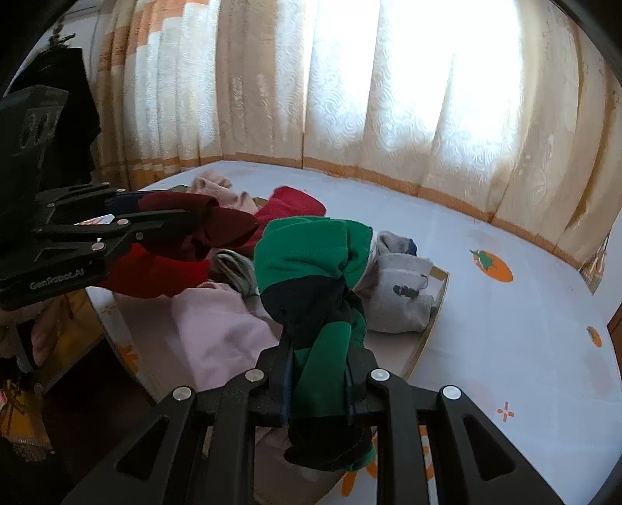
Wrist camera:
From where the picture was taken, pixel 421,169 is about 46.1 centimetres away.
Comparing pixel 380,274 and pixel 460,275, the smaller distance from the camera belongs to pixel 380,274.
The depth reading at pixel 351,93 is 42.8 centimetres.
